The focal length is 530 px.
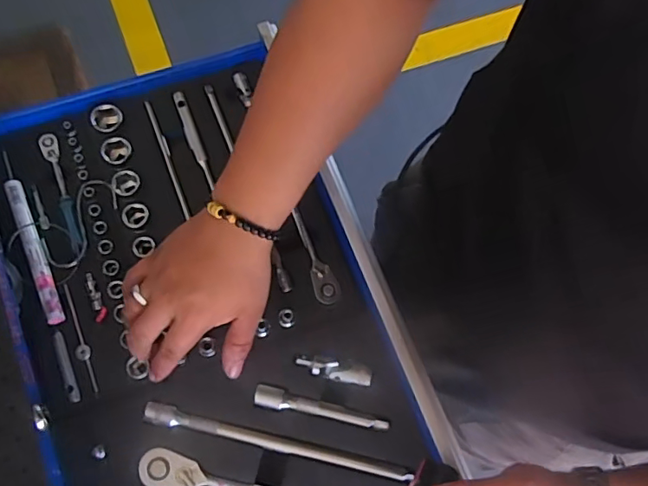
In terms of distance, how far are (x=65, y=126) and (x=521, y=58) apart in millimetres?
426

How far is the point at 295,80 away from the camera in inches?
14.86

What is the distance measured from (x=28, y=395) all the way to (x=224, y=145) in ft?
0.957

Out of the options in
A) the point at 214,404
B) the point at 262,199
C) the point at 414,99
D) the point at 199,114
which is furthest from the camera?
the point at 414,99

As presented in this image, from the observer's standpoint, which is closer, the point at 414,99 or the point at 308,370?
the point at 308,370

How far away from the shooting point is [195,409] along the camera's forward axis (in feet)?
1.476

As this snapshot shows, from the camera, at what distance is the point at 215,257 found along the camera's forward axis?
401mm

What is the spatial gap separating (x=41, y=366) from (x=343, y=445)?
27.5 cm

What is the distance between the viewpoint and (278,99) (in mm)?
384

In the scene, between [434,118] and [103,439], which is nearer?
[103,439]

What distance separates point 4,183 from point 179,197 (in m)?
0.159

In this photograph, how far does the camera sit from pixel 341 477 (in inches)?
17.31

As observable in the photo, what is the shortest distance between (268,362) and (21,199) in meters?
0.274

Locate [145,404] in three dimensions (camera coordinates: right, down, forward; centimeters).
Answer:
(-15.5, 14.1, 44.6)

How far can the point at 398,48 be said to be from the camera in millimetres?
393

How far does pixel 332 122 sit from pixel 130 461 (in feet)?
1.060

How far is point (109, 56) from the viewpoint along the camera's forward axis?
1632 mm

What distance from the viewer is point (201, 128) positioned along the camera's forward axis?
0.544 meters

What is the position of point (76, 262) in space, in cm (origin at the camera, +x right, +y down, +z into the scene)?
(-22.8, 1.8, 48.0)

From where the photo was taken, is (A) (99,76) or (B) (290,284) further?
(A) (99,76)

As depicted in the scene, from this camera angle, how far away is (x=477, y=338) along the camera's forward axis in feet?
1.602

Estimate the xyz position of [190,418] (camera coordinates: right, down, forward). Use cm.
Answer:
(-11.7, 15.4, 44.7)

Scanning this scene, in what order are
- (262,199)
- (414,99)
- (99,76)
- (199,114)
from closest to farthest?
(262,199), (199,114), (414,99), (99,76)
